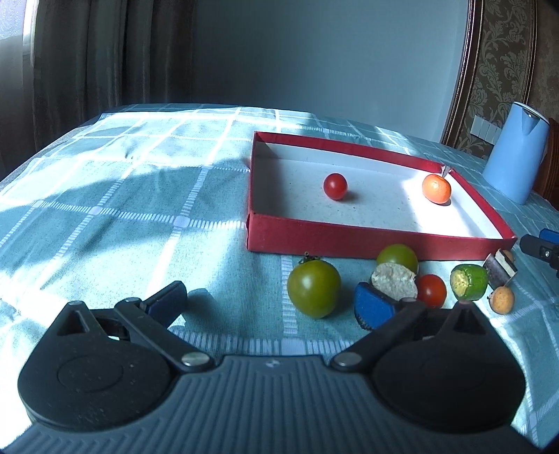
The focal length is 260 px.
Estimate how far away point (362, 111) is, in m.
1.056
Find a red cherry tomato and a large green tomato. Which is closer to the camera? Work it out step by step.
Red cherry tomato: pixel (334, 186), depth ≈ 26.0 cm
Large green tomato: pixel (313, 288), depth ≈ 14.3 cm
Compare the depths: 14.3 < 26.0
Closer to the camera: large green tomato
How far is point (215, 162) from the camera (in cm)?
31.2
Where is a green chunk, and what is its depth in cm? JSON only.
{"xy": [470, 281], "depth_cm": 16.3}
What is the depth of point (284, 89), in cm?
109.1
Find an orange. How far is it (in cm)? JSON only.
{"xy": [436, 189], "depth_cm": 29.8}
